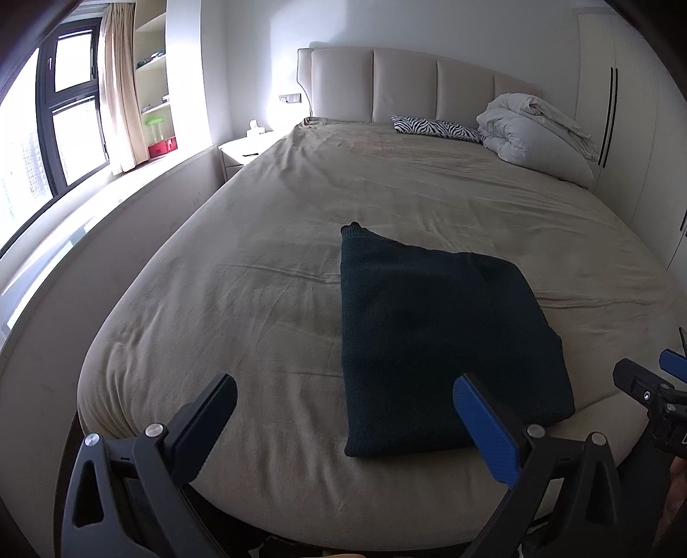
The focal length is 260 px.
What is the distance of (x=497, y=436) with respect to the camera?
0.223 ft

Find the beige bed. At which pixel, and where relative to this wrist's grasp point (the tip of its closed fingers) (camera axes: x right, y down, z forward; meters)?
(387,206), offset (0.088, -0.219, 0.376)

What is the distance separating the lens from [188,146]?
1441mm

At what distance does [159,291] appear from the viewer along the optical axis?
0.322 m

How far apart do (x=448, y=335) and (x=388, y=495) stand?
16.5cm

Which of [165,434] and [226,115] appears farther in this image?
[226,115]

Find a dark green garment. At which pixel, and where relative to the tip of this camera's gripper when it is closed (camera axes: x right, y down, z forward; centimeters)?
(434, 339), offset (9.1, 0.7, 12.3)

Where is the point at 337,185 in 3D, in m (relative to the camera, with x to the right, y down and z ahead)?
(-0.014, -0.266, 0.588)

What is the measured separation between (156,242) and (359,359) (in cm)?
137.6

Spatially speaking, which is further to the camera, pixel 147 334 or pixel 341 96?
pixel 341 96

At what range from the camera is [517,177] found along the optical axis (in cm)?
80.9

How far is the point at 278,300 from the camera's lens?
12.19 inches

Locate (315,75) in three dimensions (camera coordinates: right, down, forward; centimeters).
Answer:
(-18.6, -149.5, 130.9)

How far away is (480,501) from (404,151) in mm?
1117

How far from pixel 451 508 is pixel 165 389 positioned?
11.24 inches

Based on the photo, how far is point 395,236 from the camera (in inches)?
16.39

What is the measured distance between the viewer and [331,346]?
0.266 meters

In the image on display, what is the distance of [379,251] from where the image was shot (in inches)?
13.95

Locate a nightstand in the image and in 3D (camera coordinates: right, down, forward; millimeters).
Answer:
[249,150], at (-634, -997, 1515)
